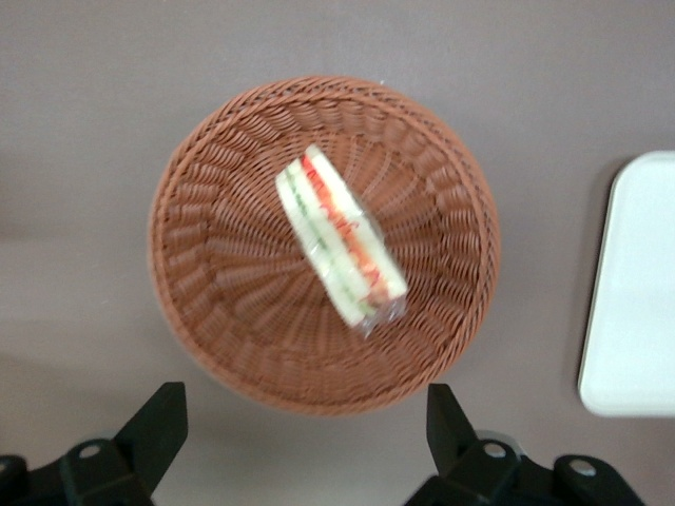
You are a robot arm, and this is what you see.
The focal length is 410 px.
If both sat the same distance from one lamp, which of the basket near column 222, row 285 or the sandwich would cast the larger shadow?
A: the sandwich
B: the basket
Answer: B
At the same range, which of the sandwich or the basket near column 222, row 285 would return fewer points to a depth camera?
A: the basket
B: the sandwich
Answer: B
